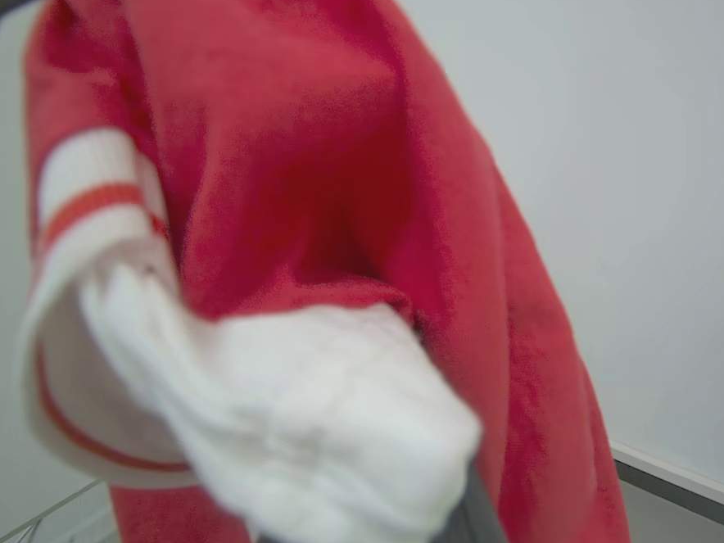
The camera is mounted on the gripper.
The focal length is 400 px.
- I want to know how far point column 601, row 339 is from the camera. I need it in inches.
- Approximately 23.5 in
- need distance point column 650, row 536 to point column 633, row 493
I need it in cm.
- Approximately 7.1 cm
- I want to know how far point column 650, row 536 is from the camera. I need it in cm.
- Approximately 50.4 cm
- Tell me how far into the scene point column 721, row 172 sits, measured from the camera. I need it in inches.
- Approximately 16.5 in
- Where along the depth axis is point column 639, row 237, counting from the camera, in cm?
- Approximately 50.9 cm
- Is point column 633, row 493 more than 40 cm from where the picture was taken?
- Yes
